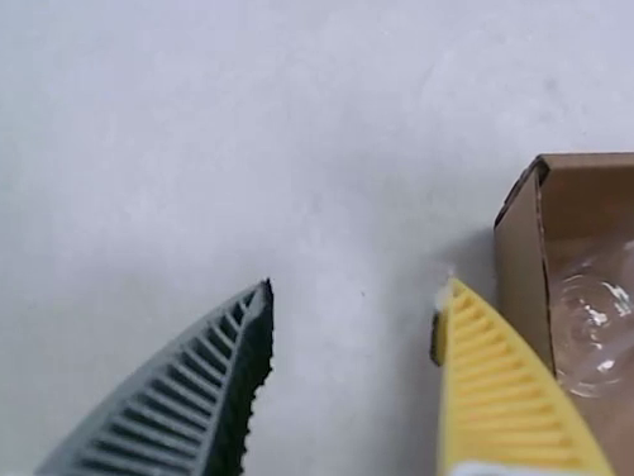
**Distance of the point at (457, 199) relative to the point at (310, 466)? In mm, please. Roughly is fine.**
103 mm.

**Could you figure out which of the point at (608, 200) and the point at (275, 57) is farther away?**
The point at (275, 57).

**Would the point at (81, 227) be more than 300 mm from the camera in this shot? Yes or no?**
No.

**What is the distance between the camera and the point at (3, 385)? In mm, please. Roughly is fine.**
191 mm.

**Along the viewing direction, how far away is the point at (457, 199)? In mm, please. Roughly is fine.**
208 mm.

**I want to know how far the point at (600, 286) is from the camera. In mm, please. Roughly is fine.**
189 mm.

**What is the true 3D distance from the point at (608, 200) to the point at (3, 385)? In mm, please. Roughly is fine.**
196 mm.

